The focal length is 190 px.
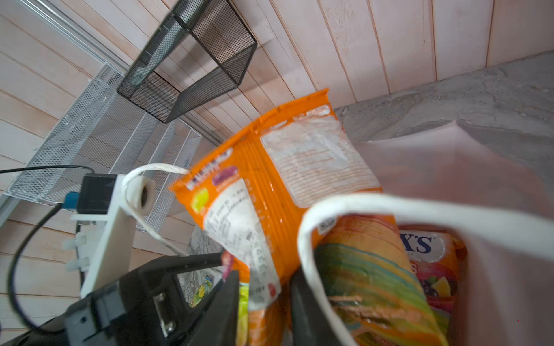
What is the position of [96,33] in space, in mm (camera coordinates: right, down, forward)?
(-460, -355, 534)

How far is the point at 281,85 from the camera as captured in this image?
51.0cm

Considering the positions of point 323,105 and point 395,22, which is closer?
point 323,105

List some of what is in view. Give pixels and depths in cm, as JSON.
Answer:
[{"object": "orange-and-white packet", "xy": [270, 179], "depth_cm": 9.4}]

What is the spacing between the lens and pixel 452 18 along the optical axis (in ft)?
0.984

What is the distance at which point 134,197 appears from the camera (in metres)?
0.162

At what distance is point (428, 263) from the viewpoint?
0.219 metres

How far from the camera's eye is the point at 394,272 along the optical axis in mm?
83

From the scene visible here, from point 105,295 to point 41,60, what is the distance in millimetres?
680

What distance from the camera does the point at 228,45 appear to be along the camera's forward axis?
1.500ft

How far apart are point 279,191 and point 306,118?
0.151 ft

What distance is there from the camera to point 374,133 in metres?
0.415

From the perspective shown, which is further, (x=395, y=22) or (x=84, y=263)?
(x=395, y=22)

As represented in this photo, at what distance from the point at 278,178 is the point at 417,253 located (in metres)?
0.240

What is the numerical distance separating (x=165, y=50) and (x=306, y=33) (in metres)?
0.271

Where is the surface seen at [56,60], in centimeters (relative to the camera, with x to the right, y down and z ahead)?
(-54.2, -26.9, 50.6)

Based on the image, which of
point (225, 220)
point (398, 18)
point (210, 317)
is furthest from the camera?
point (398, 18)

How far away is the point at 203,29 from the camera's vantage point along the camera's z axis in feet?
1.454
